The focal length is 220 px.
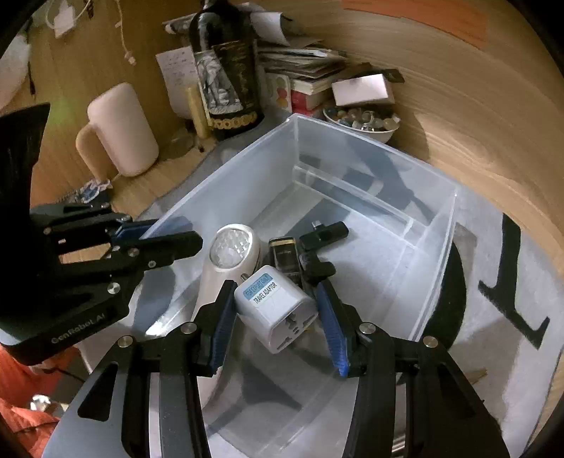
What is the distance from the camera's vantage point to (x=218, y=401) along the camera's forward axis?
0.120 meters

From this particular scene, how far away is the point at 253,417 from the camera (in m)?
0.113

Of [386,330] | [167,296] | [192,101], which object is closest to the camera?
[386,330]

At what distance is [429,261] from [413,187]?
75mm

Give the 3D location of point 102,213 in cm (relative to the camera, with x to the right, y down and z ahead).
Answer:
(-13.2, -1.3, 12.0)

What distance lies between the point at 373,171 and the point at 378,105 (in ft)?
0.502

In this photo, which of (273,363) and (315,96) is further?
(315,96)

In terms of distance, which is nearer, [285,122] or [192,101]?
[285,122]

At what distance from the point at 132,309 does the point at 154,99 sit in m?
0.350

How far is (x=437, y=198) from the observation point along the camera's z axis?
0.473 feet

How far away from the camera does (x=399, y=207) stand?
18.2 centimetres

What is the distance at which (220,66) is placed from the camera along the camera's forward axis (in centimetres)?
18.4

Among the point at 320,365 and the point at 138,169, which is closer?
the point at 320,365

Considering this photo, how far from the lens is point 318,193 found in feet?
0.753

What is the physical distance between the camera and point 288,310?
0.304 feet

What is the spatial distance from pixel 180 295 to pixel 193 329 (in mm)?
116

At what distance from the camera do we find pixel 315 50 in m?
0.196

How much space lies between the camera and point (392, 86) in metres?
0.245

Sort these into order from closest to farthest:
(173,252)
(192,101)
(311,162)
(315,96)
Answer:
(173,252), (311,162), (315,96), (192,101)

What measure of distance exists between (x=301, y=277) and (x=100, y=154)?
345 mm

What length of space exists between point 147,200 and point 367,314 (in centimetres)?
29.9

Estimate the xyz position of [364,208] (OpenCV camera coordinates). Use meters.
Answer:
(0.083, -0.020, 0.208)

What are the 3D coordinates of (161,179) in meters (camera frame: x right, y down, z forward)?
(-0.181, -0.076, 0.290)
